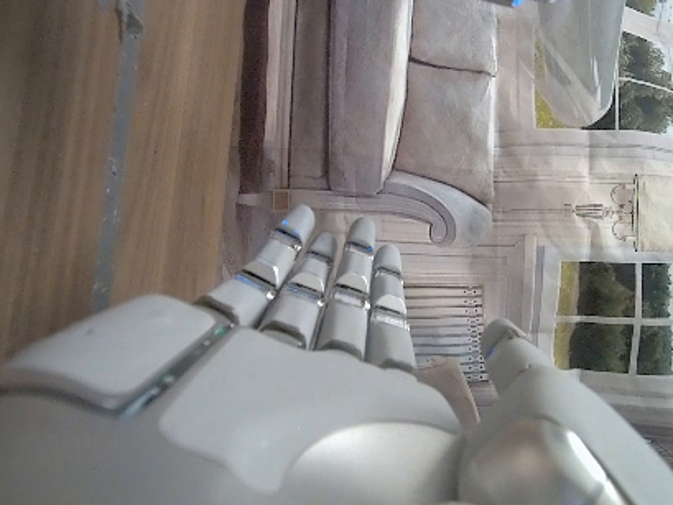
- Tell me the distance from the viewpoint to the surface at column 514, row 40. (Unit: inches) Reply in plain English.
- The surface at column 514, row 40 appears at a camera distance of 22.2 in.
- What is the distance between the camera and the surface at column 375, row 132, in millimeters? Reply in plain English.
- The z-distance from the camera to the surface at column 375, row 132 is 521 mm.
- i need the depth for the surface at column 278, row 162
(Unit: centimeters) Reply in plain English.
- The surface at column 278, row 162 appears at a camera distance of 51.3 cm.
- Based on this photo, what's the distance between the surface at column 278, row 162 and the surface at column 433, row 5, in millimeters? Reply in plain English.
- A string stretched from the surface at column 278, row 162 to the surface at column 433, row 5 would measure 324 mm.
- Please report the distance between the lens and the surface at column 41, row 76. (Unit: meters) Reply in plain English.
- The z-distance from the camera to the surface at column 41, row 76 is 0.180 m.
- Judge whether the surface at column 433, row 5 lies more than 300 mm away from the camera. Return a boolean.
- true
